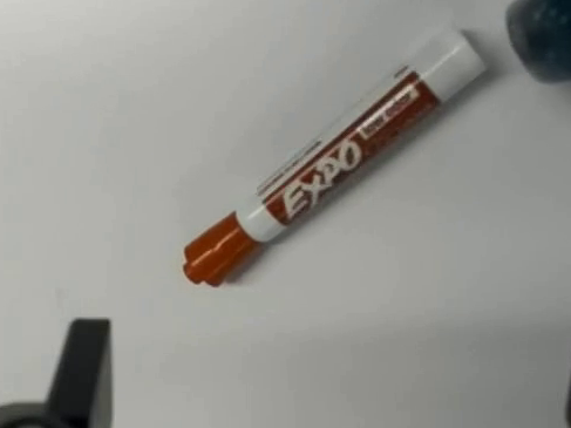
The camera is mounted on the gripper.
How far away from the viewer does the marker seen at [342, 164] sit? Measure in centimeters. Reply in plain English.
28.8 cm.
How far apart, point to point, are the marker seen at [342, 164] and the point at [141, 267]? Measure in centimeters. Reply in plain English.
I'd say 8.7 cm.
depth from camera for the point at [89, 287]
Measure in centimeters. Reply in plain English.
The point at [89, 287] sits about 32.4 cm away.
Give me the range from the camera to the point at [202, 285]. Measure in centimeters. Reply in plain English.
I'd say 31.6 cm.
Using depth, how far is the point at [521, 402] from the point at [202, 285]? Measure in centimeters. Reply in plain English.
Looks like 11.8 cm.
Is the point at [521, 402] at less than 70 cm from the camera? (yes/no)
yes
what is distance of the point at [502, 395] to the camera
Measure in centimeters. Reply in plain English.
Maybe 30.6 cm.
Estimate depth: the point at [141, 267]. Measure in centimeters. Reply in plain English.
Estimated at 31.9 cm.
